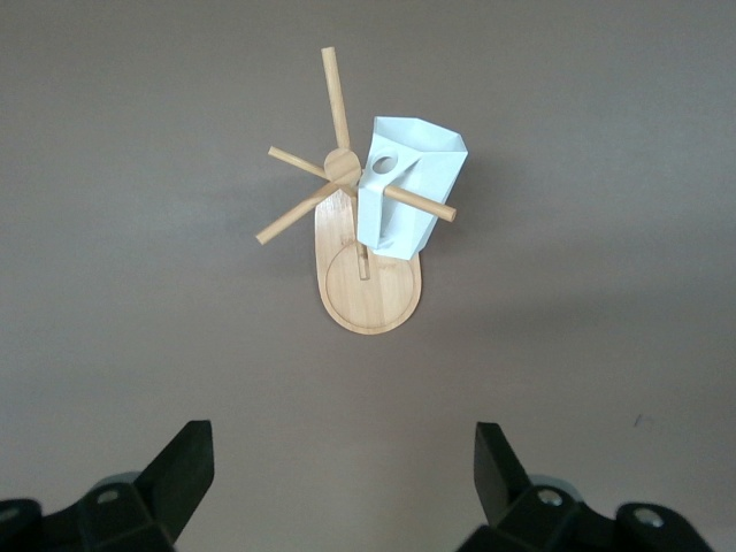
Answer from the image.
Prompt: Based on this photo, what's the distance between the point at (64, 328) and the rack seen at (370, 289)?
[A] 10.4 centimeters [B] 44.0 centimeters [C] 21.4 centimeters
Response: [B]

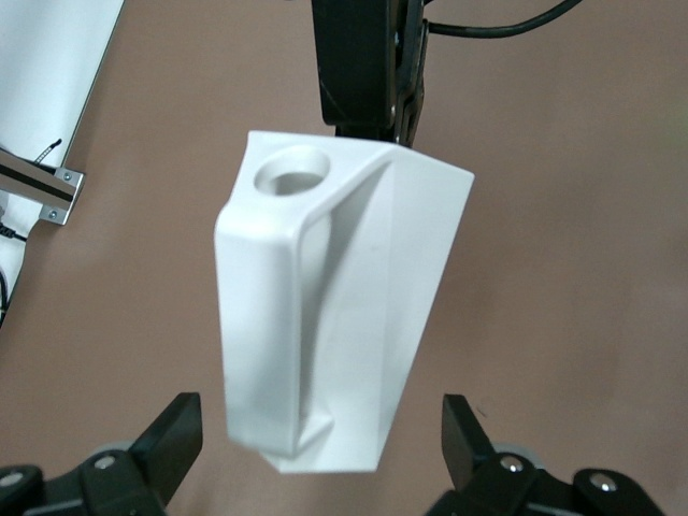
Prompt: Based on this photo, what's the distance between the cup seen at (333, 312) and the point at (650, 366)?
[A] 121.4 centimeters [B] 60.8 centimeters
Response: [B]

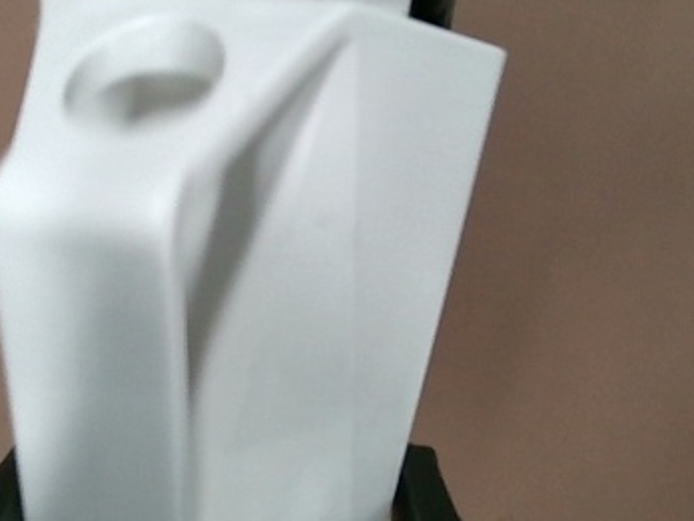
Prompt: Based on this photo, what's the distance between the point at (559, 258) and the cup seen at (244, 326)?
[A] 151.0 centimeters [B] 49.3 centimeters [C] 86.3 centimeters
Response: [B]

